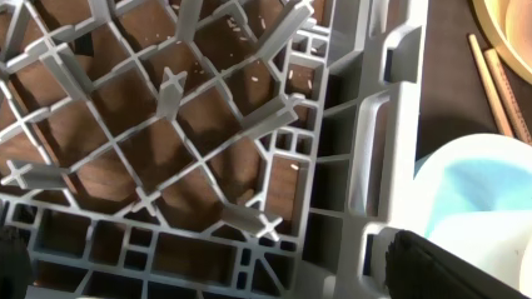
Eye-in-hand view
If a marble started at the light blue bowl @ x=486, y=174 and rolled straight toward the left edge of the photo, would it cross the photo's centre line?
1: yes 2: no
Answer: 1
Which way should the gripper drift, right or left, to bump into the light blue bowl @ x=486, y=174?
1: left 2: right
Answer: 2
